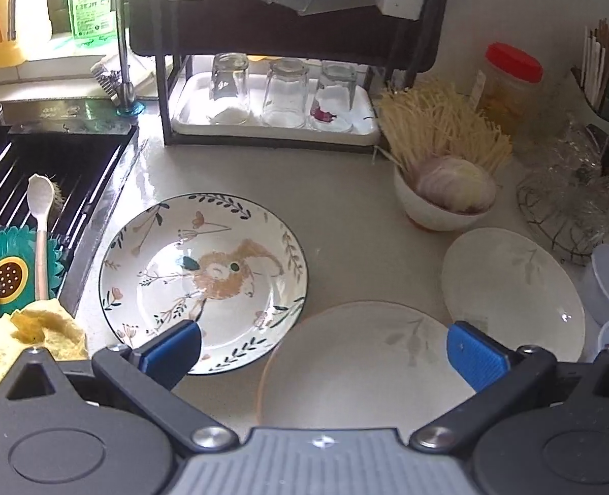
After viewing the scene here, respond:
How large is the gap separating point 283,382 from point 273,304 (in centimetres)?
8.2

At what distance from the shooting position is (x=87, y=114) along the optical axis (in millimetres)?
483

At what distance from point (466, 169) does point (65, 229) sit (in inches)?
19.69

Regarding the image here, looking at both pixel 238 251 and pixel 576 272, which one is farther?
pixel 576 272

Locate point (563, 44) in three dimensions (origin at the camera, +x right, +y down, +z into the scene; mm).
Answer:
(431, -342, 460)

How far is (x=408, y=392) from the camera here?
0.29m

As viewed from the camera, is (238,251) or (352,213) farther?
(352,213)

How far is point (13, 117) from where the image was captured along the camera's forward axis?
1.532 ft

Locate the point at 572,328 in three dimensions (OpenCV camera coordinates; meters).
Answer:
(0.287, 0.090, 0.328)

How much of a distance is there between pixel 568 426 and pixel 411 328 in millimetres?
265

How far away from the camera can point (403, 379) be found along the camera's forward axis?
0.984 ft

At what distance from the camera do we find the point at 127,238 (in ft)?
1.09

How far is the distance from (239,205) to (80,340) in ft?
0.66

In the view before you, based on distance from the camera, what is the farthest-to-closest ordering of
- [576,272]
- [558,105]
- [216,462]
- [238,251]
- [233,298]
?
1. [558,105]
2. [576,272]
3. [238,251]
4. [233,298]
5. [216,462]

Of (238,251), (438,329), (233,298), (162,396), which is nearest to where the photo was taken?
(162,396)

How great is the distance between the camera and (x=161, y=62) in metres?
0.36

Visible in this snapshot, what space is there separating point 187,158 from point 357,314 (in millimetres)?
284

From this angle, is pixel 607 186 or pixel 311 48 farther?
pixel 311 48

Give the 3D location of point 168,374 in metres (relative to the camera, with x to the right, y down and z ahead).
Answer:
(-0.044, 0.041, 0.113)

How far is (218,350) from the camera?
0.988 ft

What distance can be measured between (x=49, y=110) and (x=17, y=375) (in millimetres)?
590

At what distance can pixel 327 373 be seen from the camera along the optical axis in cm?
29.3

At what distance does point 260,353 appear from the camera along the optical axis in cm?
28.6
